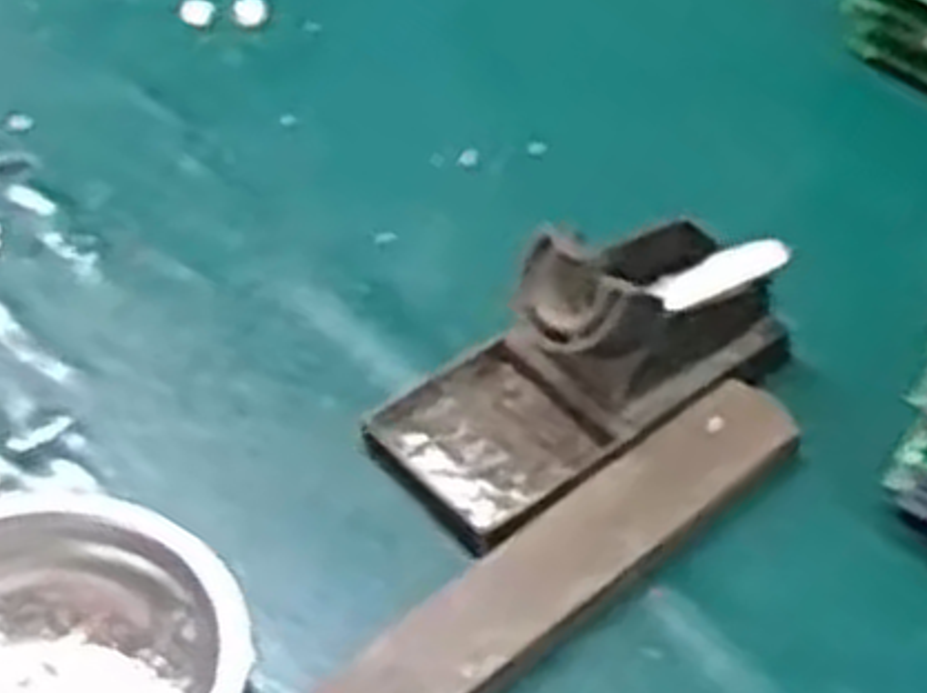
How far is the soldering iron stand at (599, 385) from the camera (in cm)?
62.5
